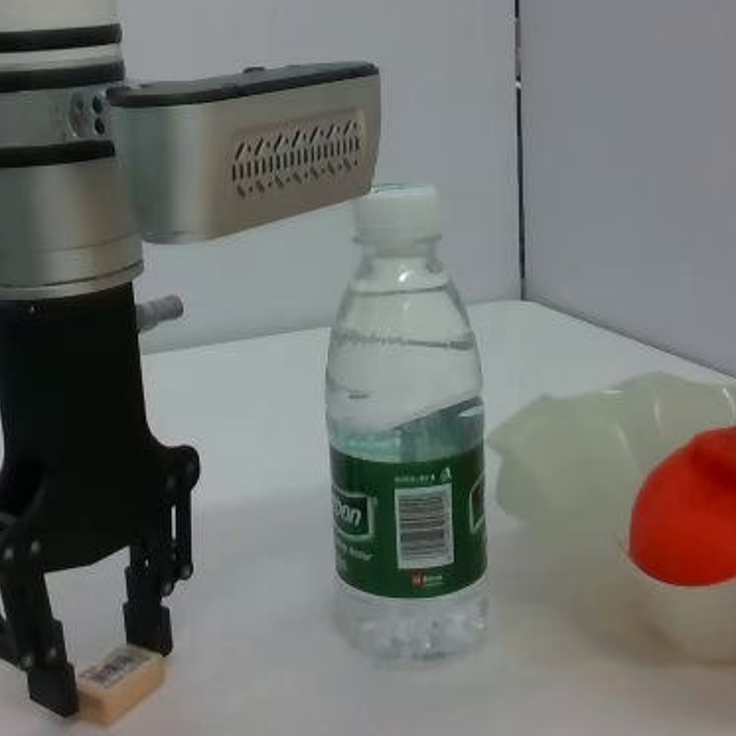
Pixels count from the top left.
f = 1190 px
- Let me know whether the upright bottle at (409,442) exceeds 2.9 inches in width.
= No
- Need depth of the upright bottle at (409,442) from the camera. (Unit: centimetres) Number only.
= 43
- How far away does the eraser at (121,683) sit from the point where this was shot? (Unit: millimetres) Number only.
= 430
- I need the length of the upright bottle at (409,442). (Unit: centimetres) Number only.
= 18
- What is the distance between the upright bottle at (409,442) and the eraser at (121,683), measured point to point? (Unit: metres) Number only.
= 0.13
